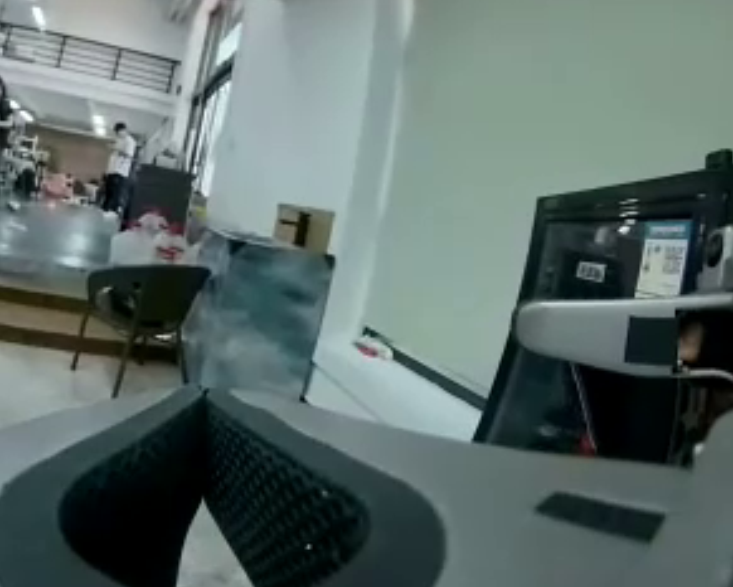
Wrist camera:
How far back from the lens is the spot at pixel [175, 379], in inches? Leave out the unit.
72.3
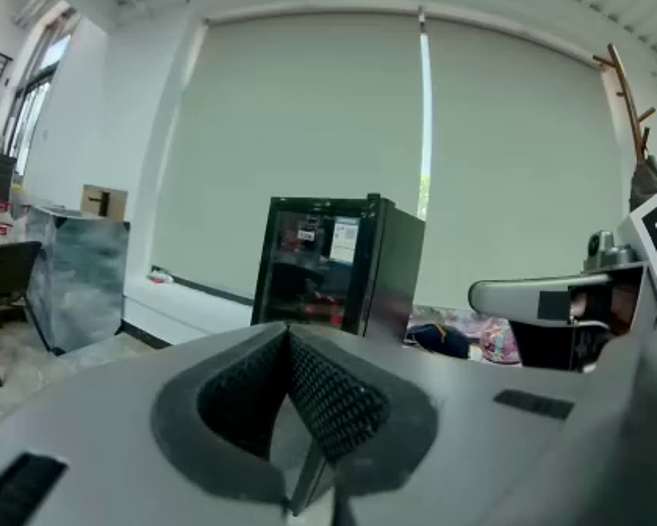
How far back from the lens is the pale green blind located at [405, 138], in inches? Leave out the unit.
49.6
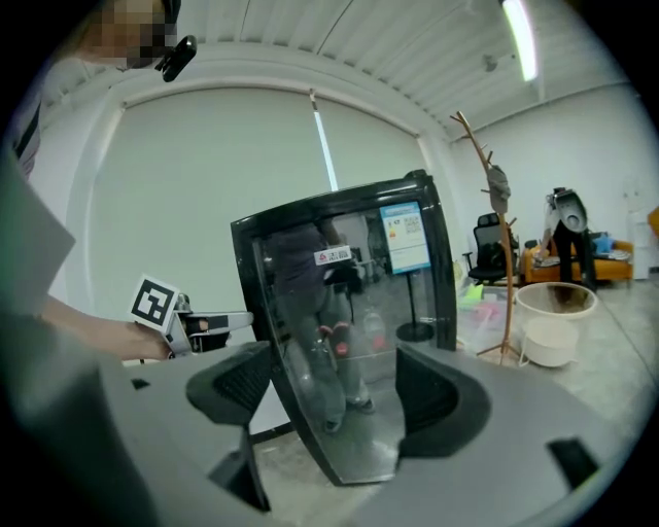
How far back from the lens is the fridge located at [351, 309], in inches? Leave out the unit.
10.5
